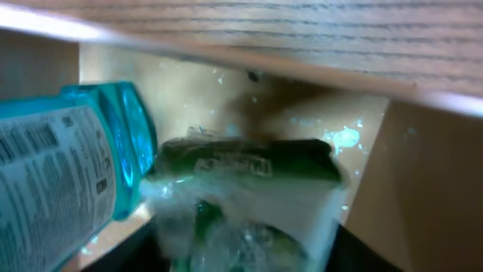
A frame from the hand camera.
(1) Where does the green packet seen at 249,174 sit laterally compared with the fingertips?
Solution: Right by 0.3 cm.
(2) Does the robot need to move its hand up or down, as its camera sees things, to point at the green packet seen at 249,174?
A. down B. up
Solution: B
